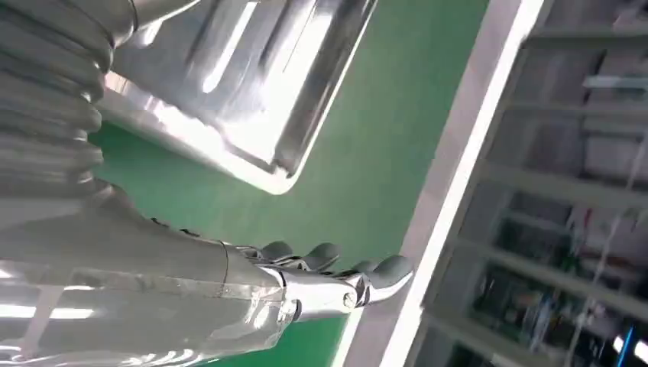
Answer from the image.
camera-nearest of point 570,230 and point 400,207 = point 400,207
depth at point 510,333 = 2.34m
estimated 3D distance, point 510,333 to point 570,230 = 0.84m
